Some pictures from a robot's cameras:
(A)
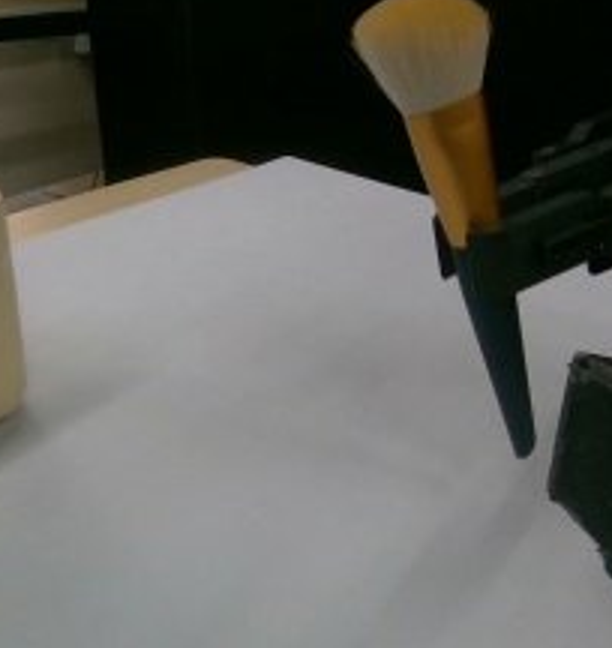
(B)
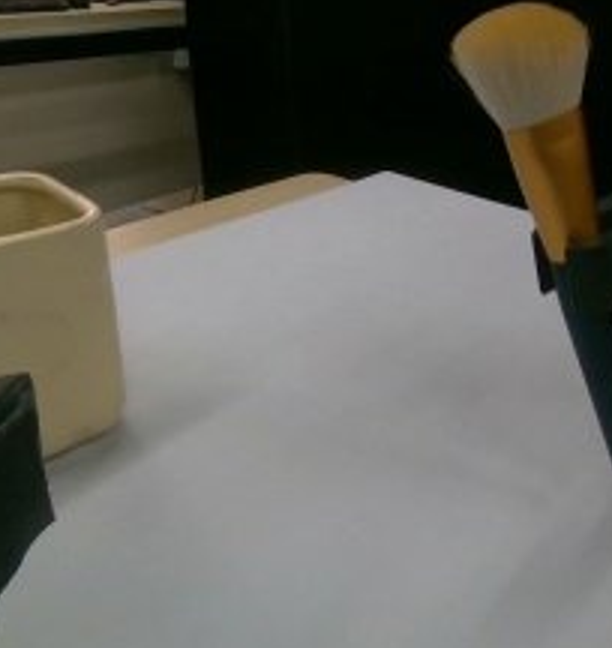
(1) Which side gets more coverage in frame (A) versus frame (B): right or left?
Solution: Right
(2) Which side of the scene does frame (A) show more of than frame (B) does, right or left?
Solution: Right
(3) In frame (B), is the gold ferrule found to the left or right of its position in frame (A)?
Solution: Right
